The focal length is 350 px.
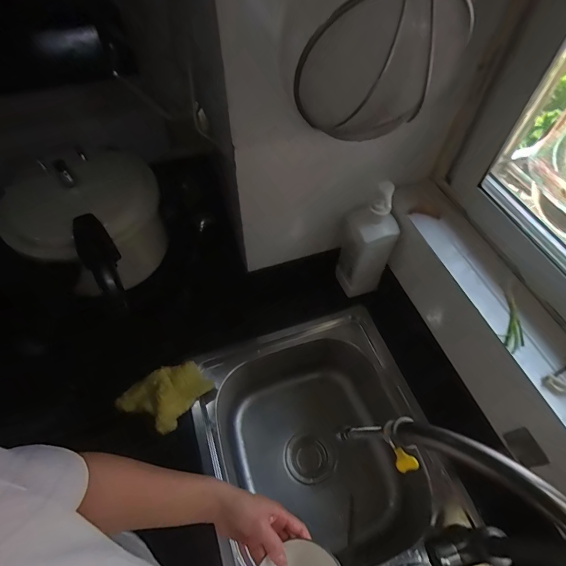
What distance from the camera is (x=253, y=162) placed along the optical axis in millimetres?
550

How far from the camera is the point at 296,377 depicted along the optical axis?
892mm

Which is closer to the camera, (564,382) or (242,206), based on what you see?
(564,382)

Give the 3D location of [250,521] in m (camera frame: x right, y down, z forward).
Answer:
(-0.040, 0.294, 0.438)

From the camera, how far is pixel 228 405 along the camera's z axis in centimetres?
79.9

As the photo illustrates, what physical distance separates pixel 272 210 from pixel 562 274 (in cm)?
47.2

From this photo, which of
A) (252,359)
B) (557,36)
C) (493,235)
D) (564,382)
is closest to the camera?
(557,36)

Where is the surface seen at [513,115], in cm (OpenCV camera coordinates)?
(32.9, -23.9, 50.7)

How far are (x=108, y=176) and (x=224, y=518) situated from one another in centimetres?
62.2

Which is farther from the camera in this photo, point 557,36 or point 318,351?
point 318,351

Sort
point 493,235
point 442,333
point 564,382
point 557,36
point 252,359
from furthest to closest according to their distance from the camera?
1. point 252,359
2. point 442,333
3. point 493,235
4. point 564,382
5. point 557,36

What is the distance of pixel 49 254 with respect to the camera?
1.968 feet

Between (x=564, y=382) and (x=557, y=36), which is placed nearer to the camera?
(x=557, y=36)

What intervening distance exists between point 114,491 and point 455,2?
2.179ft

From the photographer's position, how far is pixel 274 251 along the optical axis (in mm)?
746

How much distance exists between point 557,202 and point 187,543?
36.99 inches

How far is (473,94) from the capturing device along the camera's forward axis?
0.554 metres

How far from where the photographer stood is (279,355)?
0.778 meters

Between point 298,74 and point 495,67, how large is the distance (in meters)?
0.315

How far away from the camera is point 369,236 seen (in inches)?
26.02

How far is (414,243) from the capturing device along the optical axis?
0.768 meters

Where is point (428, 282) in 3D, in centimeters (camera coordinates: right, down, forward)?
(31.5, -0.2, 76.8)

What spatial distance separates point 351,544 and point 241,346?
0.455 m
